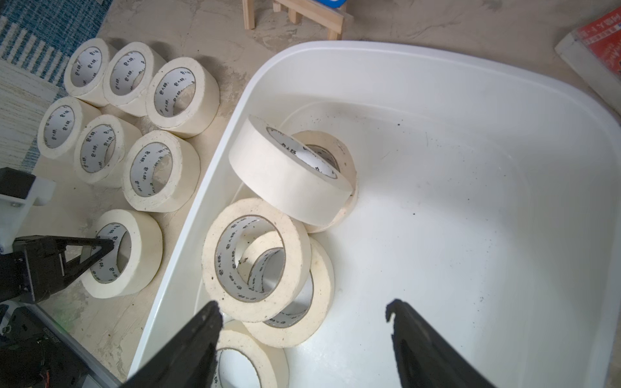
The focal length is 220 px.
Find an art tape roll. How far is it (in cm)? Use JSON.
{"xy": [283, 171], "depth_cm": 16.1}
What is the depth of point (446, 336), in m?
0.23
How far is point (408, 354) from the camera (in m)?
0.08
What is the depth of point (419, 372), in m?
0.08
